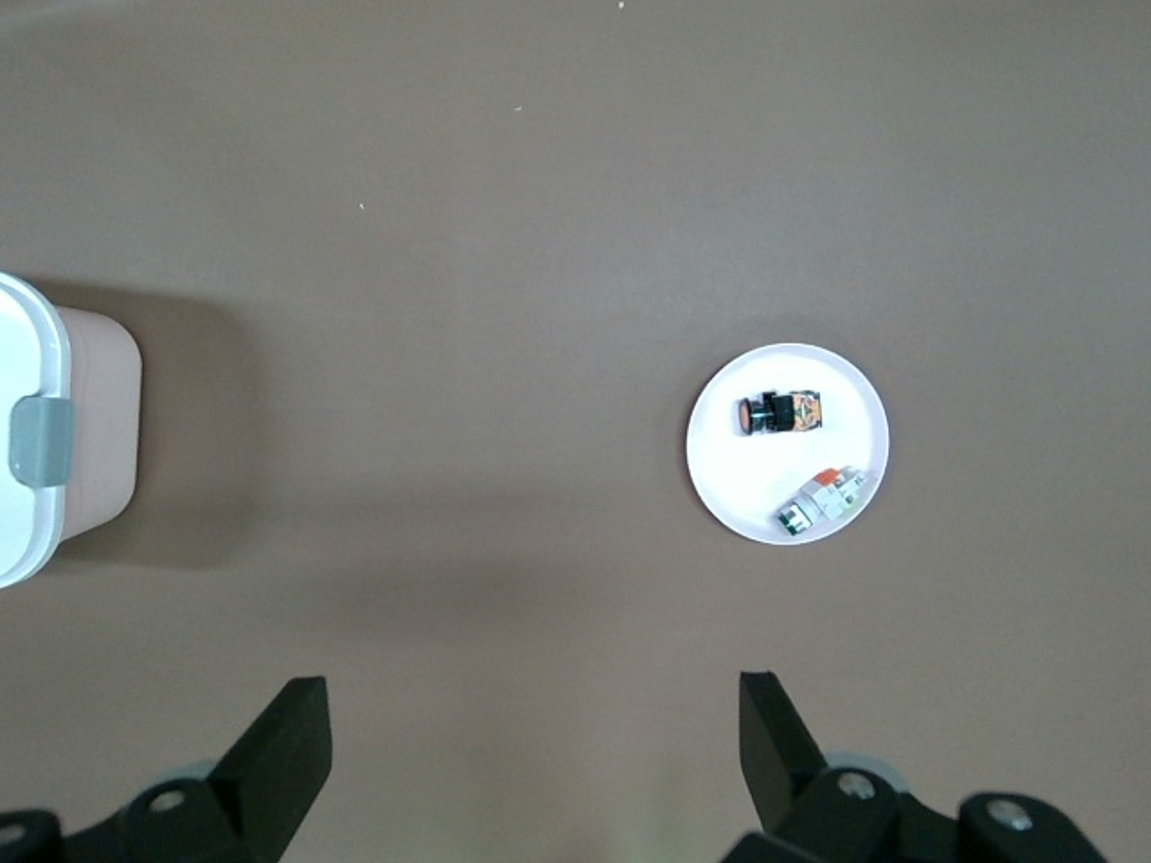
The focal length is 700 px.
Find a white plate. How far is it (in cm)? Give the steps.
Pixel: (745, 477)
Edge pixels: (687, 444), (889, 444)
Size in the image = 889 - 687 = 202 px
True size ≈ 18.3 cm
Distance = focal length * true size / size in the image = 700 * 18.3 / 202 = 63.4 cm
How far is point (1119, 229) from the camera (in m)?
0.628
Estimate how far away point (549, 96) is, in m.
0.625
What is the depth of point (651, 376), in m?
0.646
